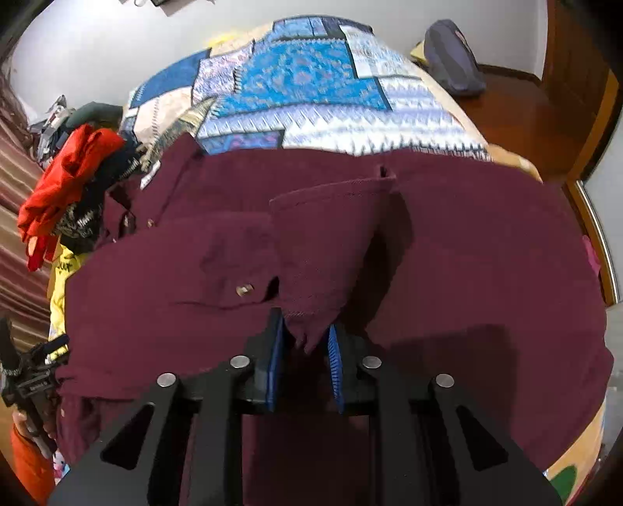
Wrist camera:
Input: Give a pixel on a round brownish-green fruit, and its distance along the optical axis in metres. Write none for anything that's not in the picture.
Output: none
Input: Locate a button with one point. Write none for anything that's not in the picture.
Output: (245, 290)
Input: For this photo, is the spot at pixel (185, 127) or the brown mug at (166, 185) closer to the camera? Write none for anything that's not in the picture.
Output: none
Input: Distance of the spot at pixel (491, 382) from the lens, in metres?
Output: approximately 0.096 meters
